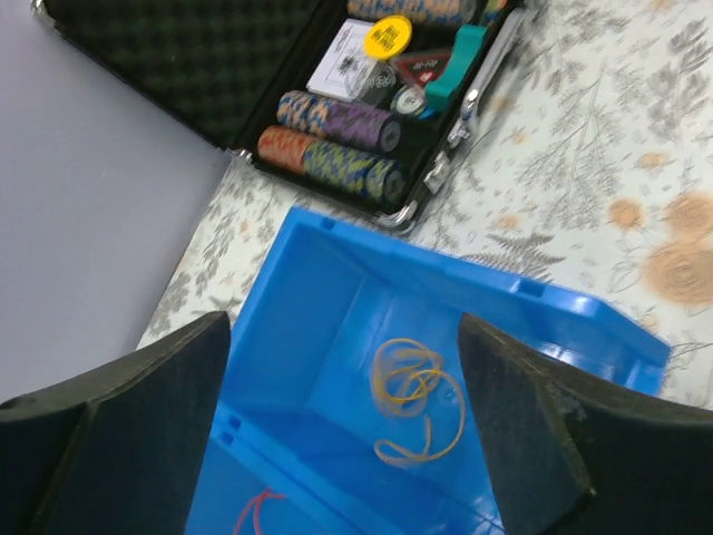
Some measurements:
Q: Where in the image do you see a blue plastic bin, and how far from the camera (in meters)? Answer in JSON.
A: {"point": [323, 279], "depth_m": 0.341}
